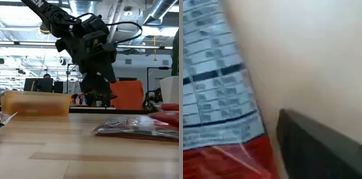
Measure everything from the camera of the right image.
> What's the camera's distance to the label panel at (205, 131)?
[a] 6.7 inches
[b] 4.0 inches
b
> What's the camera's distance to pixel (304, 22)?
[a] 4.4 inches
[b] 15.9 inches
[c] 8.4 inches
a
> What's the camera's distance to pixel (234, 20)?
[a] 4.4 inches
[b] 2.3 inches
a
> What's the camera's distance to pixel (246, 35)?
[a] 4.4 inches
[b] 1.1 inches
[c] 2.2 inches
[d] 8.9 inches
a
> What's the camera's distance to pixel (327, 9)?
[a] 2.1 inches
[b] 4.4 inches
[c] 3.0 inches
b
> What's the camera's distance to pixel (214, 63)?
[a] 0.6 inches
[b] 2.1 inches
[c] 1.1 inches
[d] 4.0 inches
d
